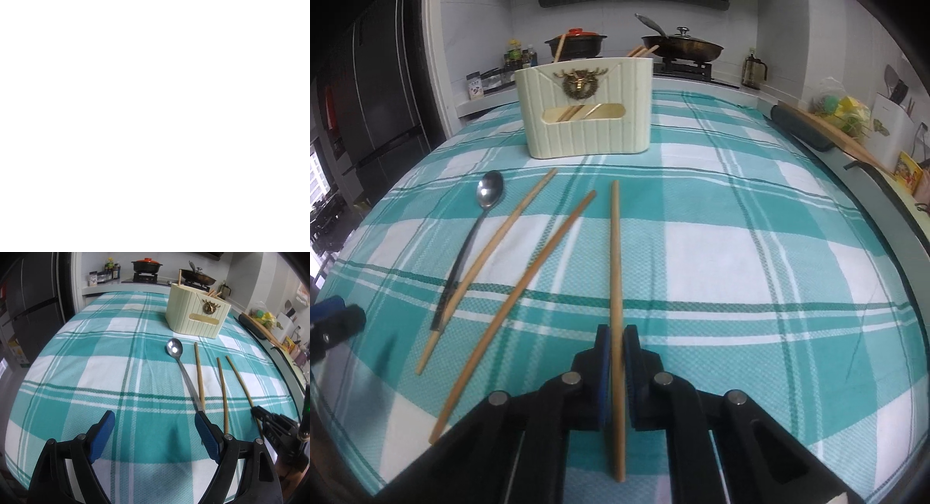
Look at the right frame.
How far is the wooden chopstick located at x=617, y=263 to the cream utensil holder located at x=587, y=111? 187 millimeters
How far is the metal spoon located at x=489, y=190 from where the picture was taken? 205 millimeters
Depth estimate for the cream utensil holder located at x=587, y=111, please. 222 millimeters
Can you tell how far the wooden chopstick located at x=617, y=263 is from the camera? 155 millimeters
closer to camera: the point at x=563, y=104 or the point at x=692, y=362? the point at x=692, y=362
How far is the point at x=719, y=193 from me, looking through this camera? 211 millimeters
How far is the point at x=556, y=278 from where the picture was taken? 150 millimeters
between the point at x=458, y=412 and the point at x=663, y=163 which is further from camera the point at x=663, y=163
